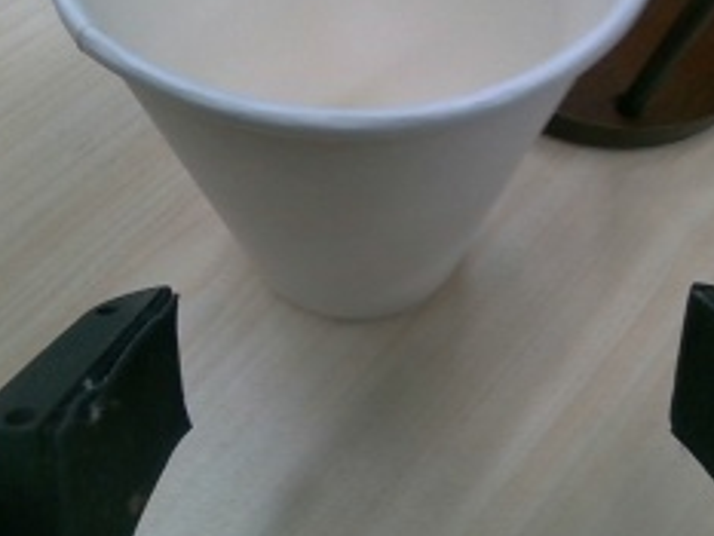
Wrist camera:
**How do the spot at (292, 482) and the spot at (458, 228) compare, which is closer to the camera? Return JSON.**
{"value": "spot at (458, 228)"}

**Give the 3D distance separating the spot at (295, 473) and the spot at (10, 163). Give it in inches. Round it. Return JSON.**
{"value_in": 5}

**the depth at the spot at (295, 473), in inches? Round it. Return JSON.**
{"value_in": 7}

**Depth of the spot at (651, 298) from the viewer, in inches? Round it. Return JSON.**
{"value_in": 7}

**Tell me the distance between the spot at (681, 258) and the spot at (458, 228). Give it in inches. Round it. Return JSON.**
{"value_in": 4}

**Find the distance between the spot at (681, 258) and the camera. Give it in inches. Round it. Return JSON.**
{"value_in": 7}

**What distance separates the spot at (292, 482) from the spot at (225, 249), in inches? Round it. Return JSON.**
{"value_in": 3}

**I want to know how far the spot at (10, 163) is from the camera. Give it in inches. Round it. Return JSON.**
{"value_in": 8}

